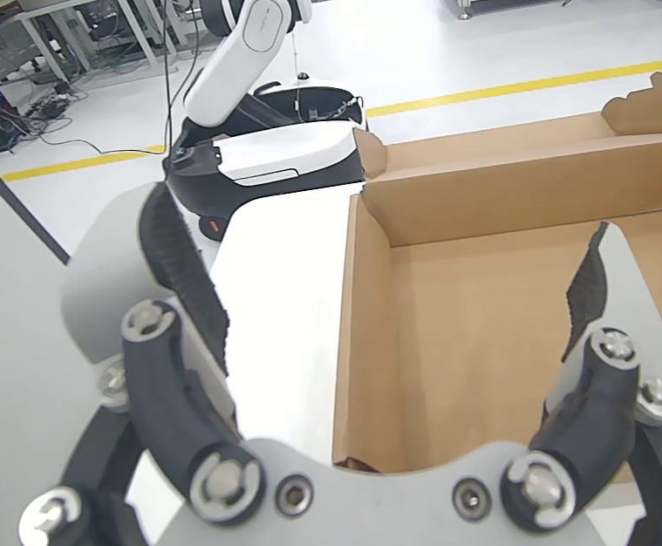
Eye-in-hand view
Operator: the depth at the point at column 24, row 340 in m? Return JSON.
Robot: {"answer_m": 0.51}
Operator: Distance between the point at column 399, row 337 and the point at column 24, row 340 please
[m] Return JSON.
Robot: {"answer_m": 0.44}
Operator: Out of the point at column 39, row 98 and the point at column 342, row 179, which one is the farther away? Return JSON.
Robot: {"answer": "point at column 39, row 98"}
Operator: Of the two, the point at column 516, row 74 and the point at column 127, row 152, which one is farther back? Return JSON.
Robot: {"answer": "point at column 127, row 152"}
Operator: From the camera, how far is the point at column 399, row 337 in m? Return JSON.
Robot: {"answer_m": 0.32}
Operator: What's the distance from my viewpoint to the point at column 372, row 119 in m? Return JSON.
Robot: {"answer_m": 1.86}
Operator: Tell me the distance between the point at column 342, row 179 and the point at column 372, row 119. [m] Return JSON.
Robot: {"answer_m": 0.72}
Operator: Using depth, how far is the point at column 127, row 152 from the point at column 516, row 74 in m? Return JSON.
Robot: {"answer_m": 2.08}
